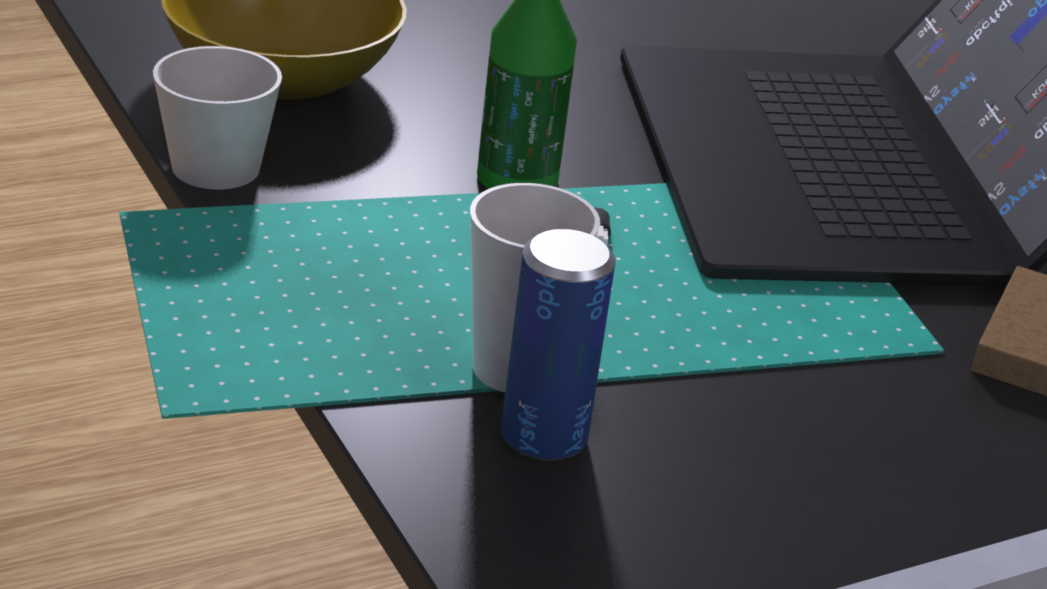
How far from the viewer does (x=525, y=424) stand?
1.10 meters

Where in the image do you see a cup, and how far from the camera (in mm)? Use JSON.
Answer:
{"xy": [213, 128], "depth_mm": 1305}

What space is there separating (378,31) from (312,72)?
0.397ft

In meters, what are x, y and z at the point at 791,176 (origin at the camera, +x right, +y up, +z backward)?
(0.203, 0.090, -1.420)

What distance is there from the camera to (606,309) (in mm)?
1074

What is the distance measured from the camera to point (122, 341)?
255.5 centimetres

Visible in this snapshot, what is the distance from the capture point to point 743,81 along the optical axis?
5.085ft

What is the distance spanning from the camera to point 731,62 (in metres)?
1.58

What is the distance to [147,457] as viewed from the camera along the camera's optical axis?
2.35 m

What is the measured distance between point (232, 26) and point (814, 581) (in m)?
0.73

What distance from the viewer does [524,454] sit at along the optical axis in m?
1.11

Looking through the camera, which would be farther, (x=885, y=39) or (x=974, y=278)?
(x=885, y=39)

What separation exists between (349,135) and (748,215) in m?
0.31

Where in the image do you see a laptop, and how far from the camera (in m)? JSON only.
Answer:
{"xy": [861, 152], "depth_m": 1.463}

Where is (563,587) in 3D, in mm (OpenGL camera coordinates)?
(22, -160, -1023)

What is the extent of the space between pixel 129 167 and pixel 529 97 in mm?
1743

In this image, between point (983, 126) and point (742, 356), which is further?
point (983, 126)

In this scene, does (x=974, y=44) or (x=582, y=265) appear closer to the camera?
(x=582, y=265)

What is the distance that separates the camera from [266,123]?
1.33m
